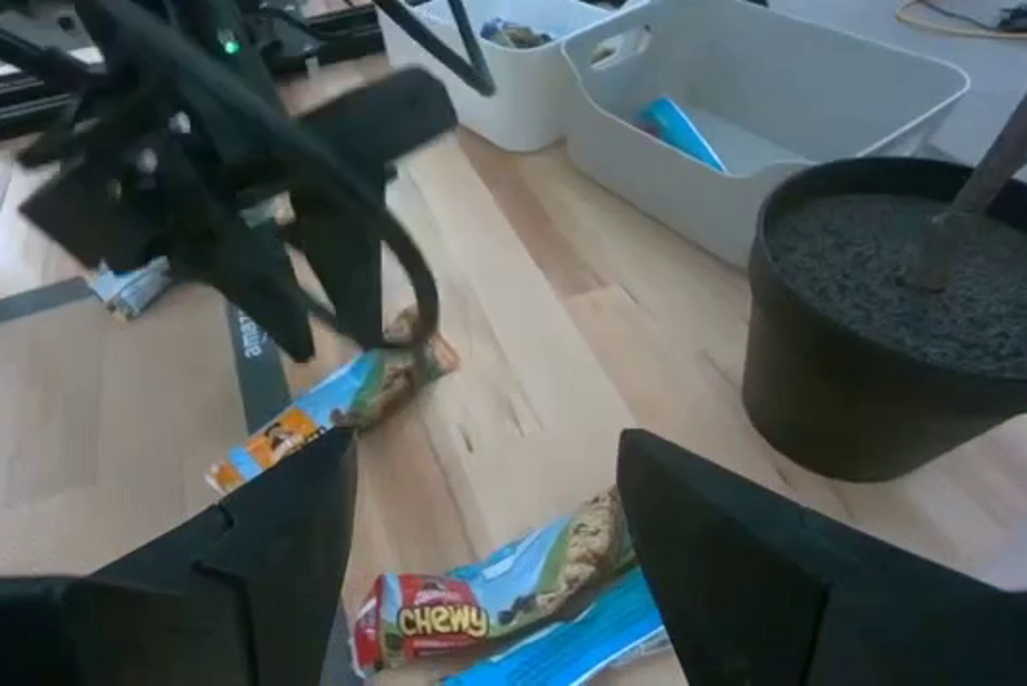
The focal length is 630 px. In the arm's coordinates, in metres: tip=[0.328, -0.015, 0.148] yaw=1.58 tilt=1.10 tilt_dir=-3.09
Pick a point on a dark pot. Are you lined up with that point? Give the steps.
Dark pot: at (860, 410)
Where the gripper would land, going straight down: below the picture
Error right in the picture ≈ 0.141 m
Error up in the picture ≈ 0.076 m
Picture right, in the arm's axes = (cos(yaw), sin(yaw)) = (cos(1.58), sin(1.58)) = (-0.009, 1.000)
Picture up, in the arm's axes = (-sin(yaw), cos(yaw)) = (-1.000, -0.009)
Move = error right × picture right + error up × picture up = 0.141 × (-0.009, 1.000) + 0.076 × (-1.000, -0.009) = (-0.077, 0.140) m
Target = tip + move = (0.328, -0.015) + (-0.077, 0.140) = (0.251, 0.125) m
Distance to move = √((-0.077)² + 0.140²) = 0.160 m
Lined up (within 0.02 m)? 0.160 ≥ 0.02, so no
